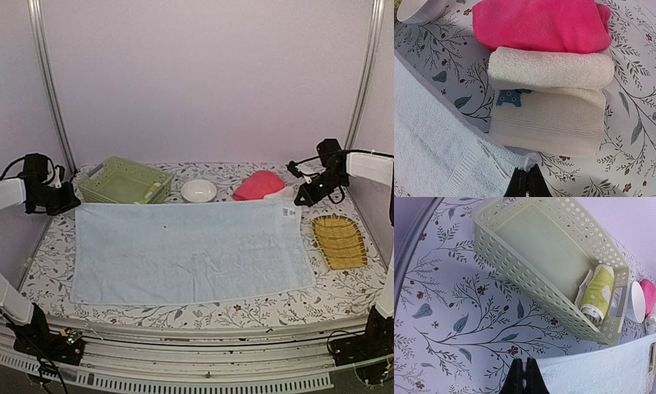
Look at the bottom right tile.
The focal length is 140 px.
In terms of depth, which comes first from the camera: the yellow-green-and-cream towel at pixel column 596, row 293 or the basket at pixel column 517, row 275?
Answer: the basket
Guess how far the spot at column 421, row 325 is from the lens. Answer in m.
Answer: approx. 0.160 meters
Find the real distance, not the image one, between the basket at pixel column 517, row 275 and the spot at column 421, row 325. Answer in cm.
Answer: approx. 15.7 centimeters
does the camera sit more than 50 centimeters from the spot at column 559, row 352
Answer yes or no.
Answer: no
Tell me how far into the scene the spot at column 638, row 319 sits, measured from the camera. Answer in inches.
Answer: approx. 12.0 inches
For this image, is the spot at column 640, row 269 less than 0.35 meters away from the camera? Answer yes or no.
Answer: no
